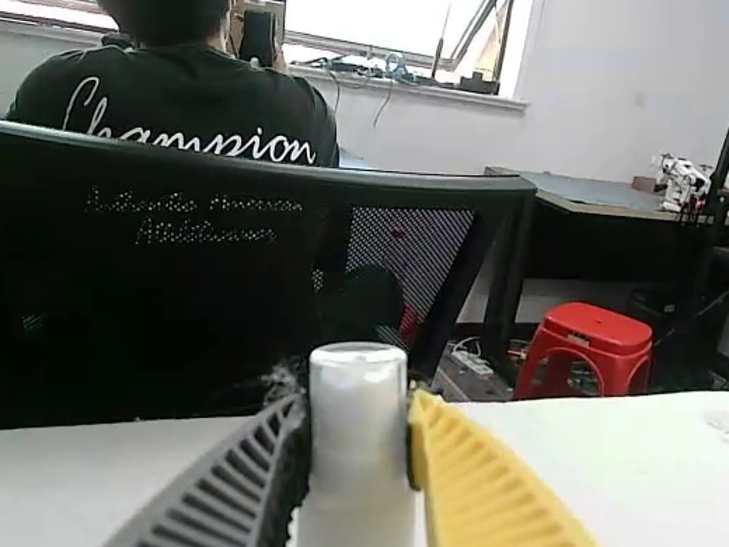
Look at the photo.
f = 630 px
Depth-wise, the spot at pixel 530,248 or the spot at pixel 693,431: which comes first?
the spot at pixel 693,431
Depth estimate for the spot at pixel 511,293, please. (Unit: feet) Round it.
7ft
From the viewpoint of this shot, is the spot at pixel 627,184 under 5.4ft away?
no
